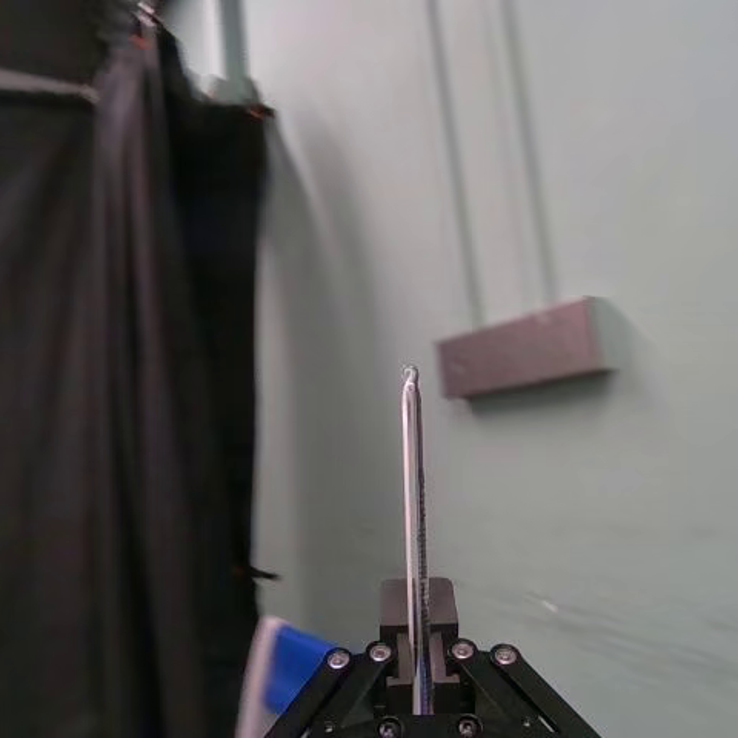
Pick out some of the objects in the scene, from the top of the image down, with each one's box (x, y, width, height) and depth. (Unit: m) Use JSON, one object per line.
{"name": "gray wall box", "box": [438, 297, 174, 101], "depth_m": 0.716}
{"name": "blue and white object", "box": [235, 617, 100, 121], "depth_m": 0.549}

